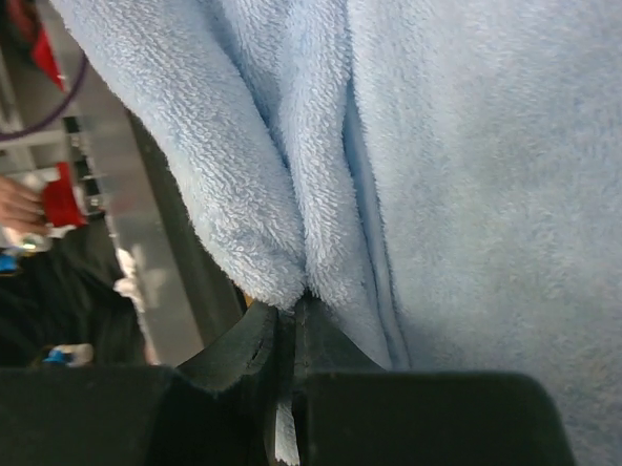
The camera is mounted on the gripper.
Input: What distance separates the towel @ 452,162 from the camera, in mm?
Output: approx. 96 mm
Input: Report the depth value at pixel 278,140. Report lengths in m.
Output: approx. 0.123 m
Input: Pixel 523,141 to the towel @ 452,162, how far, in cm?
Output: approx. 1.8 cm
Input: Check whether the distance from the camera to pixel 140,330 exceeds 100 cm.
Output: no
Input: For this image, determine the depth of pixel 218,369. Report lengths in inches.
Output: approx. 2.9 in
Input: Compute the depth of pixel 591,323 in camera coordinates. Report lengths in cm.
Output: approx. 8.0 cm
